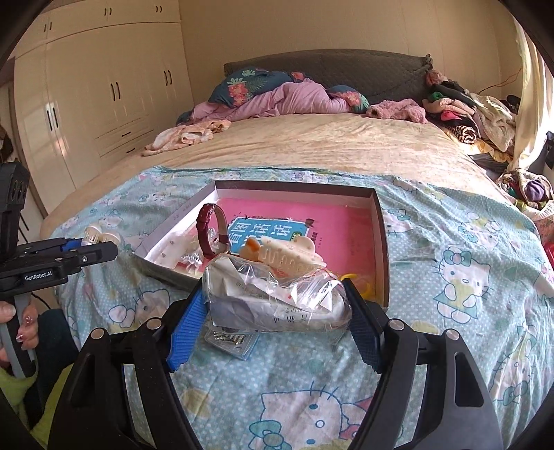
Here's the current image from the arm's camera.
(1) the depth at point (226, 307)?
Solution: ~9.5 centimeters
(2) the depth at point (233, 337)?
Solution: ~17.3 centimeters
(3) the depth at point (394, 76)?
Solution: ~128.1 centimeters
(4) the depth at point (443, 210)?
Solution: ~29.3 centimeters
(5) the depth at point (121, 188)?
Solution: ~56.8 centimeters
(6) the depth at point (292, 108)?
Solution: ~132.2 centimeters
